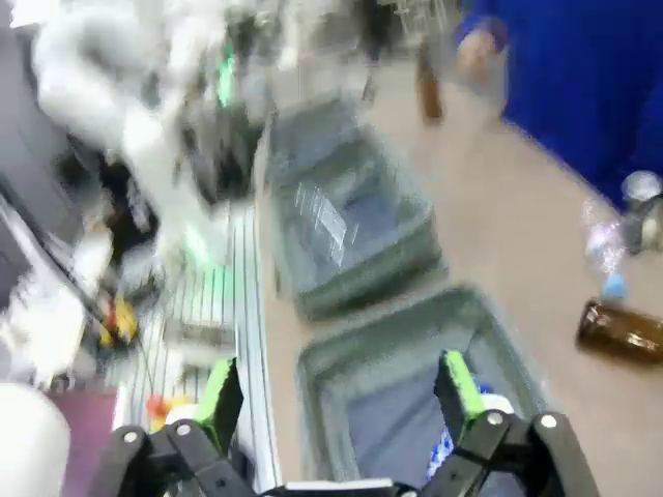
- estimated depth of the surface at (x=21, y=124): 2336 millimeters
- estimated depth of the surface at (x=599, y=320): 333 millimeters
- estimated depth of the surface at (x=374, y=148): 631 millimeters
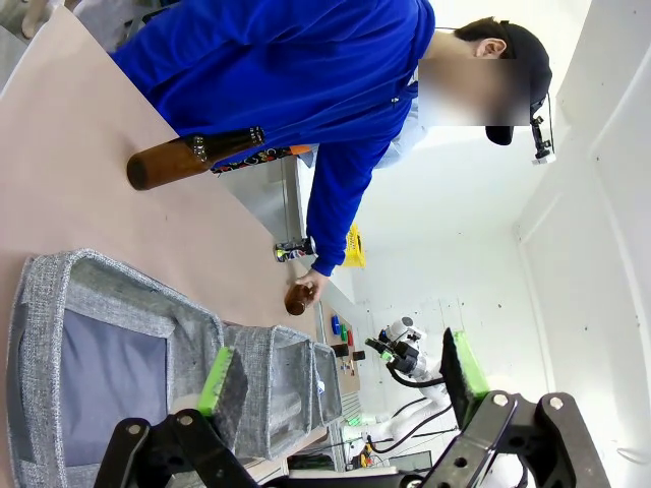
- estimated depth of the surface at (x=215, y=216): 694 millimeters
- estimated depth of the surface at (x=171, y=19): 443 millimeters
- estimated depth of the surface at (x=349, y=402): 2401 millimeters
